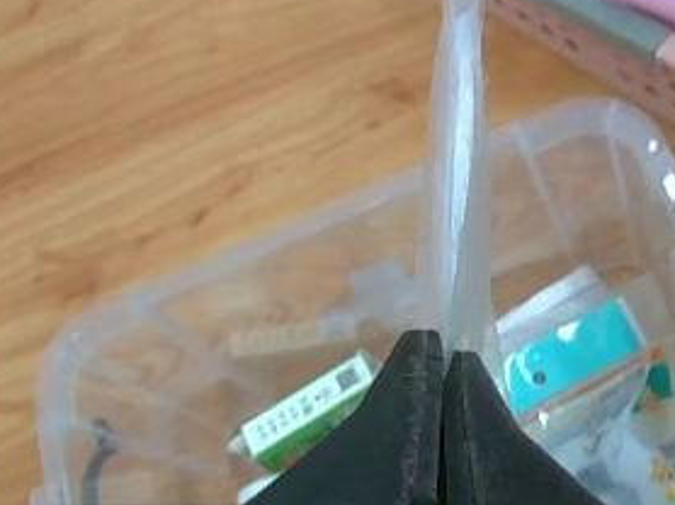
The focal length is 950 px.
What distance separates the spot at pixel (132,32) from the camera?
[1] 55 cm [2] 28 cm [3] 107 cm [4] 14 cm
[1]
the spot at pixel (511,66) or the spot at pixel (668,336) nearer to camera
[1] the spot at pixel (511,66) [2] the spot at pixel (668,336)
[2]
Report the depth value at the spot at pixel (231,418).
[1] 101 cm [2] 159 cm [3] 41 cm [4] 64 cm
[3]
Tell me how far into the scene the spot at pixel (411,435) sits, measured from the camera.
[1] 21 cm [2] 42 cm [3] 5 cm [4] 10 cm
[4]
Between the spot at pixel (108,358) and the spot at pixel (10,20), which is at greater depth?
[1] the spot at pixel (108,358) [2] the spot at pixel (10,20)
[2]
